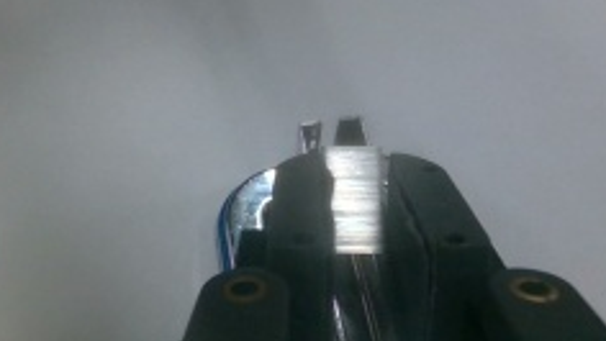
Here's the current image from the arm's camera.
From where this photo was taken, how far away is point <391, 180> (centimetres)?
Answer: 9.8 centimetres
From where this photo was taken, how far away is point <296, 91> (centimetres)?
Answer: 17.9 centimetres
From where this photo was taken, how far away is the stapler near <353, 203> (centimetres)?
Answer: 9.7 centimetres
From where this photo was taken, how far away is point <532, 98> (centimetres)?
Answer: 18.0 centimetres
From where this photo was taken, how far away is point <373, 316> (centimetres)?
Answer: 8.8 centimetres
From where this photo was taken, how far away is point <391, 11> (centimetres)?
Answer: 19.9 centimetres
